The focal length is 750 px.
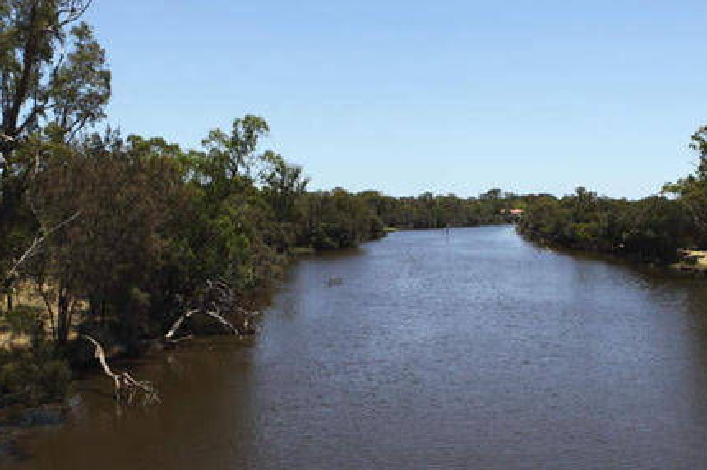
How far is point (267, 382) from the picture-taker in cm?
3022

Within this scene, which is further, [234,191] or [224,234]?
[234,191]

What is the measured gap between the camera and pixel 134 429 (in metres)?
24.5

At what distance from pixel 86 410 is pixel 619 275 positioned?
58335 millimetres

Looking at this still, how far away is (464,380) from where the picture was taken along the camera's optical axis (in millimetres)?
28994

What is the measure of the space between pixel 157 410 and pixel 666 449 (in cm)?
1687

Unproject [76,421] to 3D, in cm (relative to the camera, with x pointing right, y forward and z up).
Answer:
(-874, 2548, -606)

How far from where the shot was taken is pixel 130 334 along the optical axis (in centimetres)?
3513

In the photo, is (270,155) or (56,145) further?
(270,155)

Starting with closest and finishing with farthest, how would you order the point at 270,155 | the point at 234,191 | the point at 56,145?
the point at 56,145, the point at 234,191, the point at 270,155

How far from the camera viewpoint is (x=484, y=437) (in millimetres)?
21783

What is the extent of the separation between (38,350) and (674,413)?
66.8ft

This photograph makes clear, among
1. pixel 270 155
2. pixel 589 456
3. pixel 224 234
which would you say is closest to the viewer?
pixel 589 456

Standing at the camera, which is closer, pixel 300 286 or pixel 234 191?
pixel 234 191

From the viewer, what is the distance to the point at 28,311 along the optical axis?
2287cm

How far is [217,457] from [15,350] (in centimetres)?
760

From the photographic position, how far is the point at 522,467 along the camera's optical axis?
1927 cm

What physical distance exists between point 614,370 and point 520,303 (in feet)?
74.3

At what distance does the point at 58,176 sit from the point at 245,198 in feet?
77.1

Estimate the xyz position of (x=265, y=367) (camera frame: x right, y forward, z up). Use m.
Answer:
(-3.66, 32.98, -5.74)

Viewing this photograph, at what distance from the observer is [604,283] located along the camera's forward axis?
215 ft

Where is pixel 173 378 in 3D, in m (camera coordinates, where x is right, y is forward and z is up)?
(-7.09, 31.45, -5.86)

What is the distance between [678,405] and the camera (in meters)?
24.7
